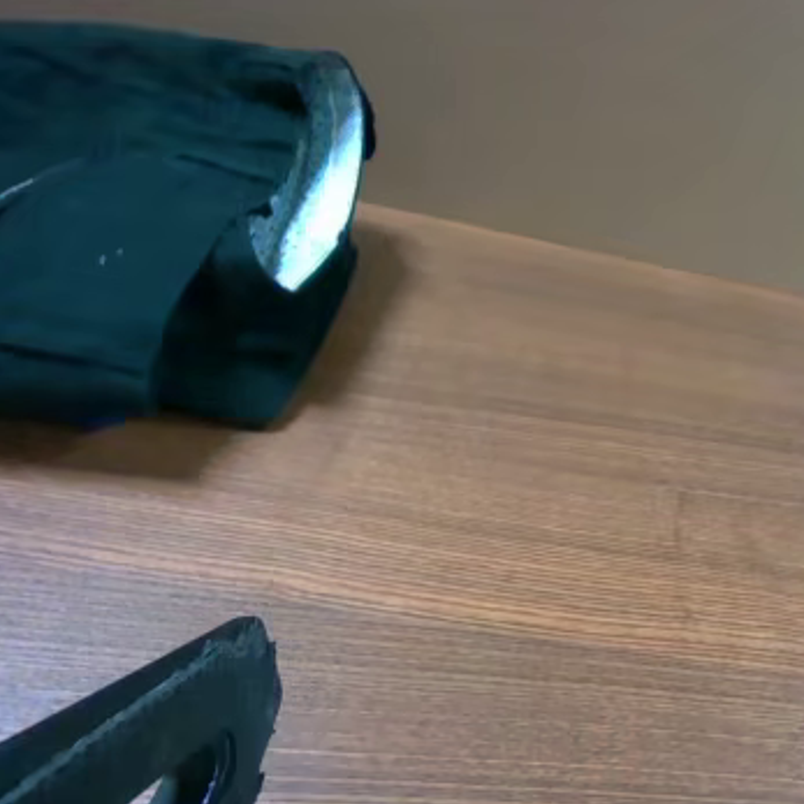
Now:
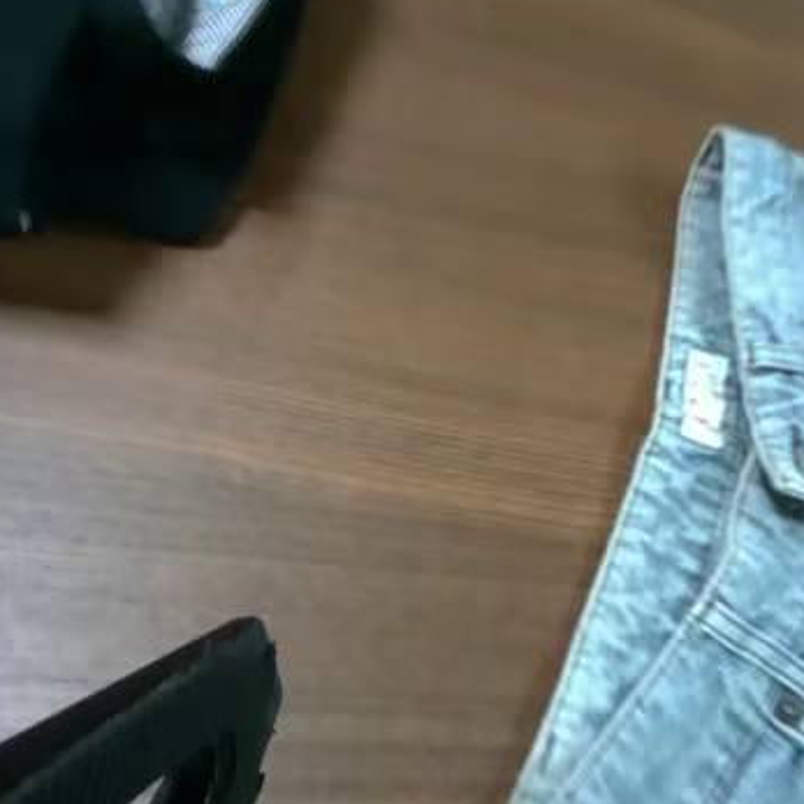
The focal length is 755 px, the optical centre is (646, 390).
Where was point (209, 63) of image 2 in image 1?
[293, 288]
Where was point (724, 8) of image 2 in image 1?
[682, 259]
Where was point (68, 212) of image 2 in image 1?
[167, 405]
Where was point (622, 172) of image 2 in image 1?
[611, 372]
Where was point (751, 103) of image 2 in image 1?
[714, 322]
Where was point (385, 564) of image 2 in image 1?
[425, 666]
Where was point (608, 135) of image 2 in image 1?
[597, 347]
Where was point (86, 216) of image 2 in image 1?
[179, 410]
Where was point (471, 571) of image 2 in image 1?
[503, 671]
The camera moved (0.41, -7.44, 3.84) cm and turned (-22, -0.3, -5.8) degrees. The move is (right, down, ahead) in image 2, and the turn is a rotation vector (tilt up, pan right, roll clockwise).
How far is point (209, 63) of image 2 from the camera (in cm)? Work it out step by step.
Match in image 1: (293, 288)
Lens distortion: small
With the camera's turn undone = (293, 288) rotated by (22, 0.3, 5.8) degrees = (275, -83)
Parallax in y = -83 - 63 = -146 px
Pixels from centre = -83 - 390 = -473 px
Depth = (focal length * move down - pixels from centre * move ahead) / parallax = (755 * (-7.44) - (-473) * 3.84) / (-146) = (-5617.2 - (-1816.32)) / (-146) = -3800.88 / (-146) = 26.0 cm
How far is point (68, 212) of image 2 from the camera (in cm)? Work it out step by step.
Match in image 1: (167, 405)
Lens distortion: too large to triangulate
Depth ≈ 26.6 cm
